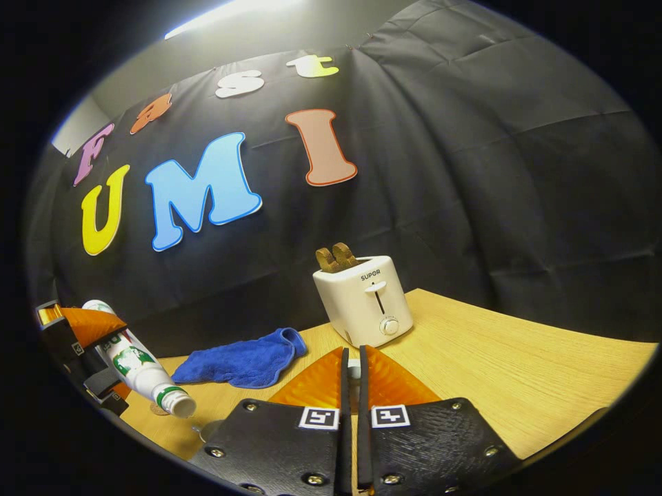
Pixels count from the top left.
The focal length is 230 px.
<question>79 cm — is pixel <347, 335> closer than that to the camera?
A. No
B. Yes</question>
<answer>B.</answer>
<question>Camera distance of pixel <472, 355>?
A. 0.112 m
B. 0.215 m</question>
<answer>B.</answer>
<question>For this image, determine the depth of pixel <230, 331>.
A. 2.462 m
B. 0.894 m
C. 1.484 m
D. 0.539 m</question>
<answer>D.</answer>
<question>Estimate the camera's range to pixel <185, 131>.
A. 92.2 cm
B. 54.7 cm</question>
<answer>B.</answer>
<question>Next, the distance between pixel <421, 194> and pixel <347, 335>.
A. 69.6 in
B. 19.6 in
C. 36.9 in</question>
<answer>B.</answer>
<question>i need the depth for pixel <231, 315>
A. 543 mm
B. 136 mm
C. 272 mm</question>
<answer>A.</answer>
